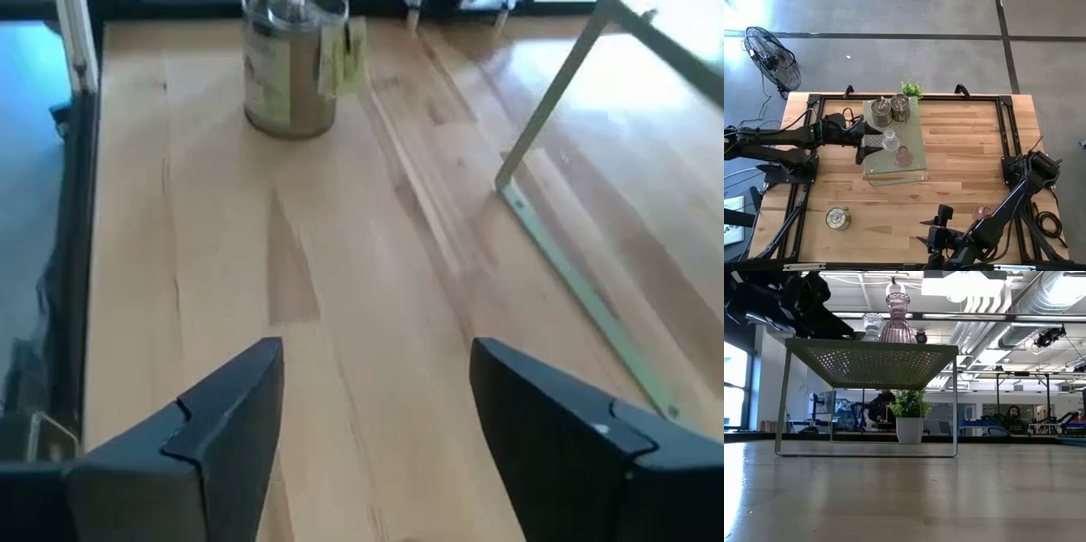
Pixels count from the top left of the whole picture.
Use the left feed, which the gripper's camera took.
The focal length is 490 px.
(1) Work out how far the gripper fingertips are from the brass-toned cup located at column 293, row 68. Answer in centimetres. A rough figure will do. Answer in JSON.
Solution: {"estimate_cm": 29}
